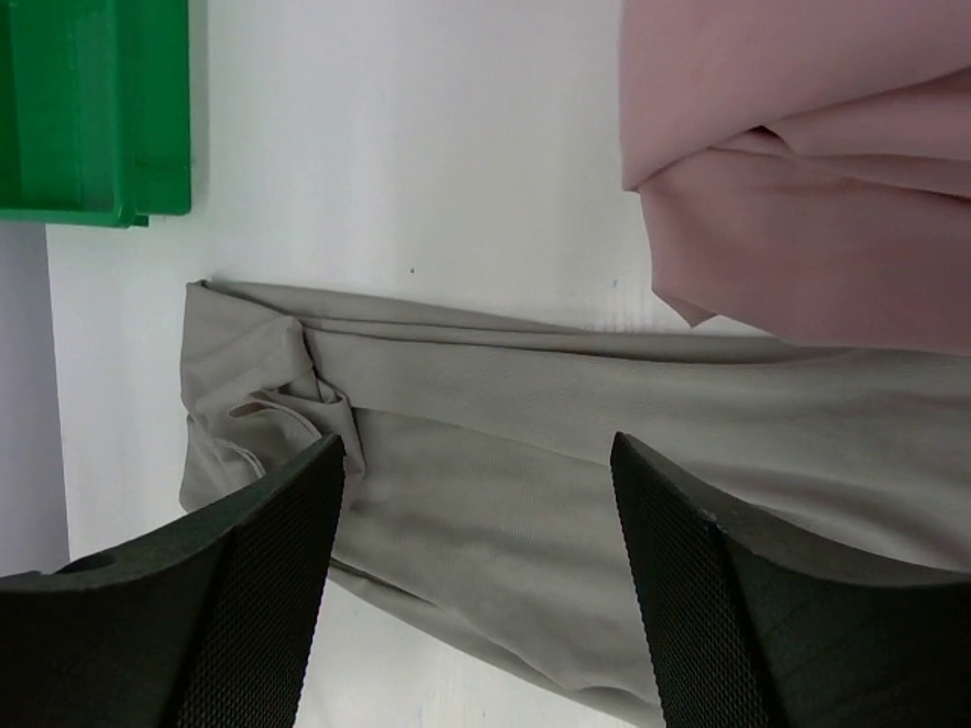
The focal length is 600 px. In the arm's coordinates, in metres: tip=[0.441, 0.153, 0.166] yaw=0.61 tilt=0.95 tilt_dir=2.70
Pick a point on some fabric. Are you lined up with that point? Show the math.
Fabric: pixel (797, 140)
Spot straight below the gripper: (662, 387)
Error right in the image ≈ 0.071 m
Error up in the image ≈ 0.064 m
Image right, in the arm's axes = (cos(yaw), sin(yaw)) = (cos(0.61), sin(0.61)) = (0.820, 0.573)
Image up, in the arm's axes = (-sin(yaw), cos(yaw)) = (-0.573, 0.820)
Move = error right * image right + error up * image up = 0.071 * (0.820, 0.573) + 0.064 * (-0.573, 0.820) = (0.022, 0.093) m
New position = tip + move = (0.441, 0.153) + (0.022, 0.093) = (0.463, 0.246) m
Distance to move = sqrt(0.022^2 + 0.093^2) = 0.096 m
Lined up (within 0.02 m)? 0.096 >= 0.02, so no
